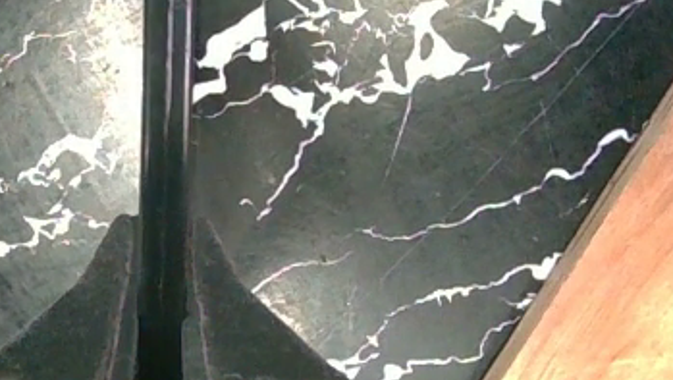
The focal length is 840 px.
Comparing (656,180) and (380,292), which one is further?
(380,292)

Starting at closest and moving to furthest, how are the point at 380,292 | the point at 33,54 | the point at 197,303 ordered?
the point at 197,303
the point at 33,54
the point at 380,292

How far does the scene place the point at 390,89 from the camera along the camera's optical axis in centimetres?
31.0

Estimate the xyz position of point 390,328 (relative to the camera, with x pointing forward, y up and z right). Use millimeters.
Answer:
(336, -53, 19)

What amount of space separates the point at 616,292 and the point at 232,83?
0.503 feet

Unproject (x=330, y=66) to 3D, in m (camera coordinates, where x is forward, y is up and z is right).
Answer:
(0.308, 0.045, -0.003)

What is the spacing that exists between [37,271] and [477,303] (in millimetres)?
172

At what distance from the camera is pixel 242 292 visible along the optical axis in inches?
4.26

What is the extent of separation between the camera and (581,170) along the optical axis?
1.048 ft

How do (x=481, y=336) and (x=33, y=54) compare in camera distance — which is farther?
(x=481, y=336)

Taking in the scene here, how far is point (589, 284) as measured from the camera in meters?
0.318

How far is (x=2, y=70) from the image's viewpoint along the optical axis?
30.6cm

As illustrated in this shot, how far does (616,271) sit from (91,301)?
0.251 m

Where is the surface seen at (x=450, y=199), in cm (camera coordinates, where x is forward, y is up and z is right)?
(32.2, -0.3, 4.0)

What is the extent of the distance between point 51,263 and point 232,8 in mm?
126

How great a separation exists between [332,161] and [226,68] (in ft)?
0.172

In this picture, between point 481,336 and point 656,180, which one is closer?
point 656,180

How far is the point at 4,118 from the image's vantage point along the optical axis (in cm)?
31.1

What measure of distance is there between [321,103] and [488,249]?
8.2 centimetres

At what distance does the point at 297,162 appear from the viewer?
1.042ft

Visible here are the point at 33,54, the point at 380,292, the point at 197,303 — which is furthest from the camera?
the point at 380,292

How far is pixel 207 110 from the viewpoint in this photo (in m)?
0.312

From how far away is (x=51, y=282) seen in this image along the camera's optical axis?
0.330 metres
